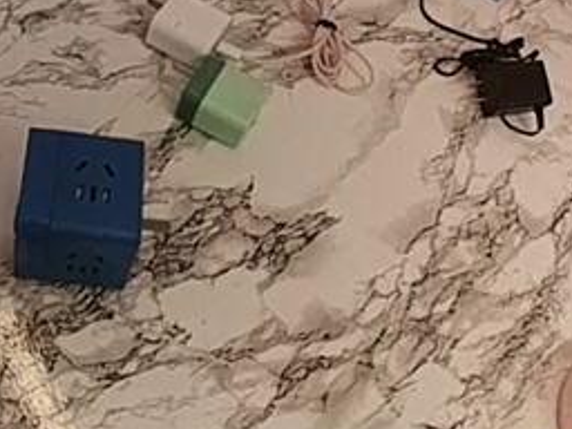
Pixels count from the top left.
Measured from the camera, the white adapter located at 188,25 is 46 cm away.
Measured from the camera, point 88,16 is 47 cm away.
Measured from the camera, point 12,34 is 45 cm away.
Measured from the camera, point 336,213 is 46 cm away.
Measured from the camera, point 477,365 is 44 cm away.
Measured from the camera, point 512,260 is 49 cm away.
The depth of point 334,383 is 41 cm.
